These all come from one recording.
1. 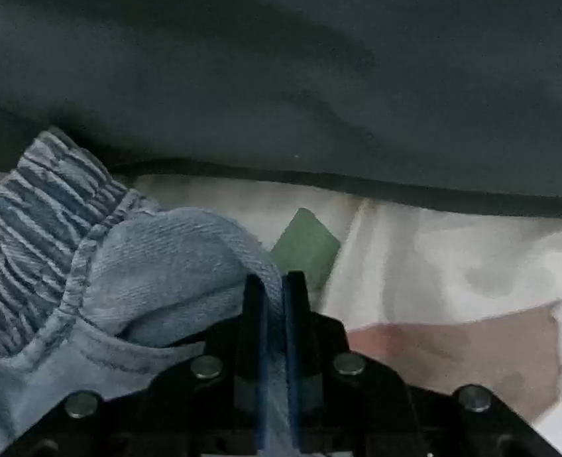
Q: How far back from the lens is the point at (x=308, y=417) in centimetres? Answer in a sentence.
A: It's roughly 7.3 cm from the lens.
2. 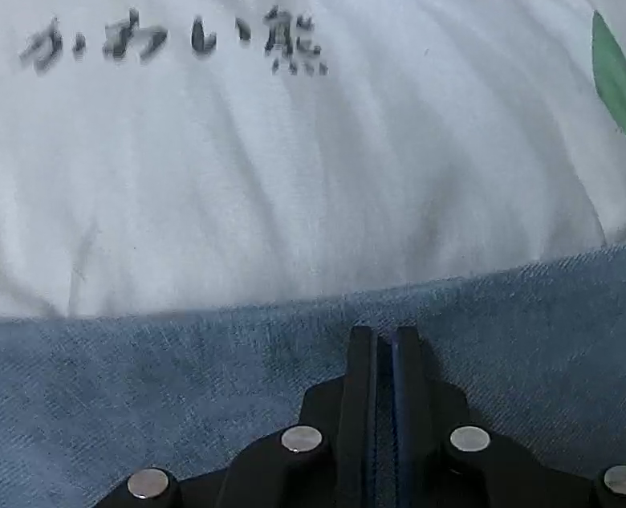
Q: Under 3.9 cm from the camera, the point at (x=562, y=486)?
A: Nope
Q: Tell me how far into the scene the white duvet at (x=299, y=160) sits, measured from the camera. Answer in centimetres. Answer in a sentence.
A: Its depth is about 13.9 cm.
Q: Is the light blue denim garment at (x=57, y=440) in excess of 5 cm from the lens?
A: Yep
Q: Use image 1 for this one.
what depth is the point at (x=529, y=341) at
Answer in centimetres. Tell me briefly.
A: About 19.0 cm.
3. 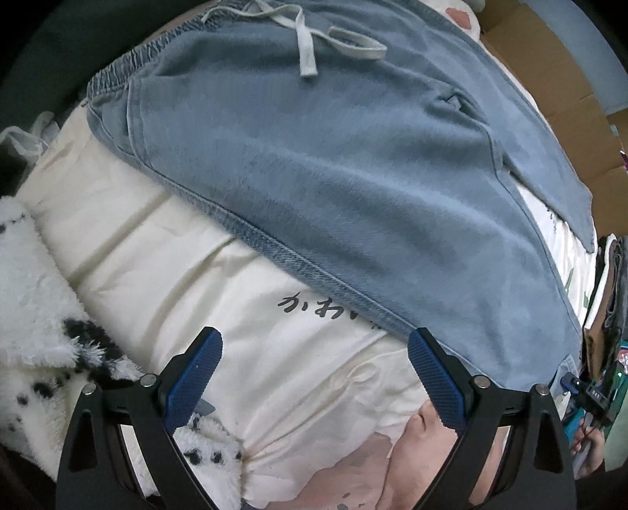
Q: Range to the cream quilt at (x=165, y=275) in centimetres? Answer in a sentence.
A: I'd say 15.6 cm.
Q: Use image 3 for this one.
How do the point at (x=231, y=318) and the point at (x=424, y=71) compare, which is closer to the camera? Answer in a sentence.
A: I'd say the point at (x=231, y=318).
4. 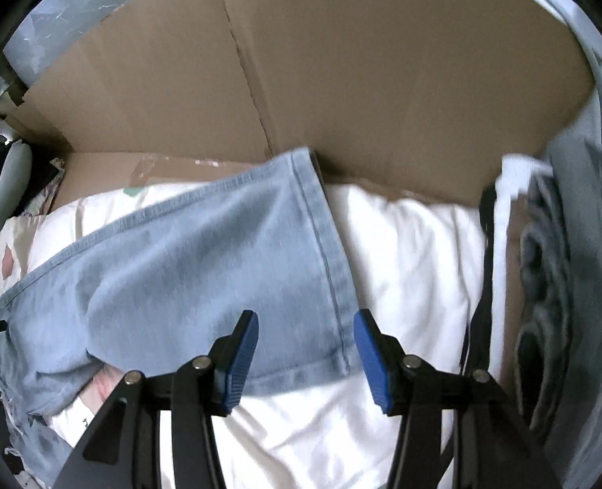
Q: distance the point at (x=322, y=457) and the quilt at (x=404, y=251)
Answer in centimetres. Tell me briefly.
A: About 22.2 cm.
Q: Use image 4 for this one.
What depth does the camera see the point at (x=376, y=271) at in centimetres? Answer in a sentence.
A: Its depth is about 20.7 cm.
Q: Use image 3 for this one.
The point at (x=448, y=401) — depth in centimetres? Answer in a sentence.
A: I'd say 6.6 cm.
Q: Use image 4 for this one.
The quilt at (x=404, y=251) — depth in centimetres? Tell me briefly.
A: Somewhere near 20.8 cm.
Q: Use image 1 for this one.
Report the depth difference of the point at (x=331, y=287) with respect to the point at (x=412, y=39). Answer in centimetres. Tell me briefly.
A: Something like 13.2 cm.
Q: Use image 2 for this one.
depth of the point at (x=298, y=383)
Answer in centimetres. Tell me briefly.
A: 12.4 cm or so.
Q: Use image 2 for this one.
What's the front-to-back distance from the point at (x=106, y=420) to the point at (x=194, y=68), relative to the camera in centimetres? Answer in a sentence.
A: The gap is 2.1 cm.
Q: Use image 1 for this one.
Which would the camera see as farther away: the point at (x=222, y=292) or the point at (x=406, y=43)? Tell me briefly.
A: the point at (x=222, y=292)
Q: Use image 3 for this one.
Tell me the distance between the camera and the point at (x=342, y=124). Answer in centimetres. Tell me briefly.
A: Roughly 17.7 cm from the viewpoint.
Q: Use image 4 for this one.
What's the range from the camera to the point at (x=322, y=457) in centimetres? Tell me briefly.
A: Maybe 17.5 cm.
